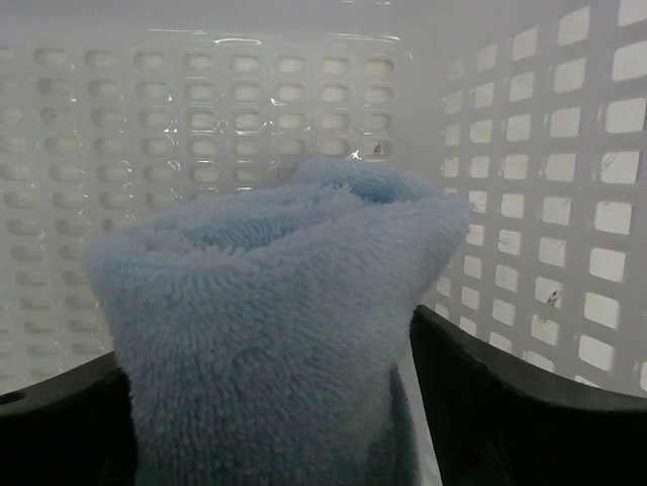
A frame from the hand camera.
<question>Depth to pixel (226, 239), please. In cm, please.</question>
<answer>approx. 8.8 cm</answer>
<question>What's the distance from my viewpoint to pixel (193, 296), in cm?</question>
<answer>approx. 6.6 cm</answer>
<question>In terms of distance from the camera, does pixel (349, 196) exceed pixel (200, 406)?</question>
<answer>yep</answer>
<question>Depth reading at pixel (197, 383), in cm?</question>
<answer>approx. 6.8 cm</answer>
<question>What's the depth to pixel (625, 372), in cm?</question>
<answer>approx. 7.7 cm</answer>
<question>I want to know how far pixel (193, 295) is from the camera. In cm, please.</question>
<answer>approx. 6.6 cm</answer>
